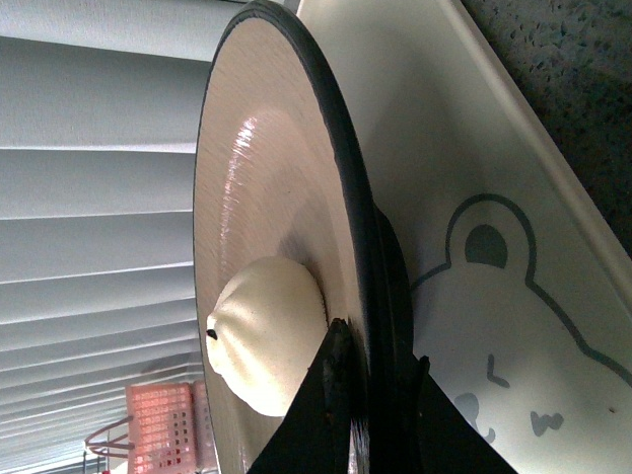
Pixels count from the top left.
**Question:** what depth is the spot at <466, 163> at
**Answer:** The camera sees the spot at <466, 163> at a depth of 0.126 m.

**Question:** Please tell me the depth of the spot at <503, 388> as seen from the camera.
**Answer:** The range from the camera to the spot at <503, 388> is 0.116 m.

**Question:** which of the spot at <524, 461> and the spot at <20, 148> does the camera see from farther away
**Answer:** Of the spot at <524, 461> and the spot at <20, 148>, the camera is farther from the spot at <20, 148>.

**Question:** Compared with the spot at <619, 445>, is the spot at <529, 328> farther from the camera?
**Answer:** Yes.

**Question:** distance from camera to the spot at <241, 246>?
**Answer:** Judging by eye, the spot at <241, 246> is 0.228 m from the camera.

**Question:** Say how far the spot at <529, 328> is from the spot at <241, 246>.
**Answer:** The estimated distance from the spot at <241, 246> to the spot at <529, 328> is 0.158 m.

